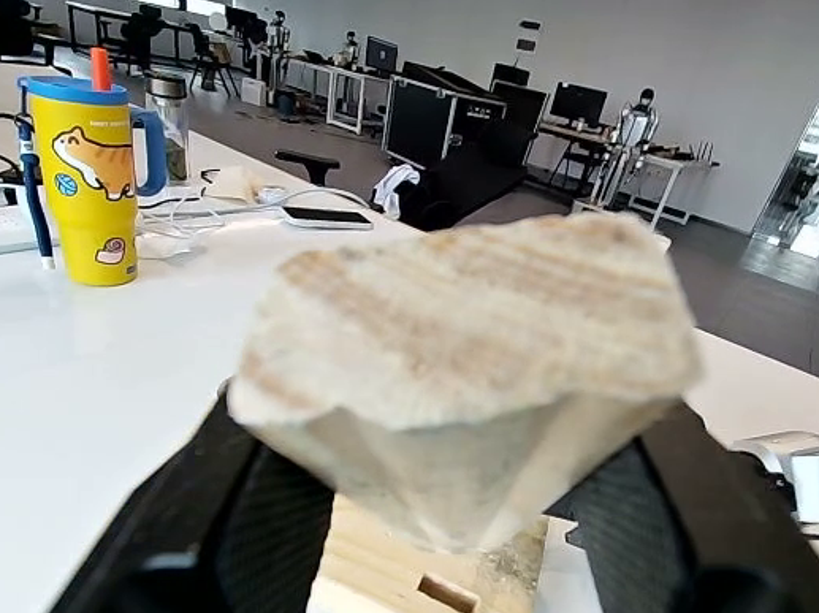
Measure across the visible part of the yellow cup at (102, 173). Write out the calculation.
True size ≈ 13.5 cm
Edges: (45, 187), (165, 159)
Apparent size = √((165 - 45)² + (187 - 159)²) = 123 px
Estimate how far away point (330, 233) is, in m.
0.834
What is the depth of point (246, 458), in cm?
6.2
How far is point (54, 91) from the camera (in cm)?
45.3
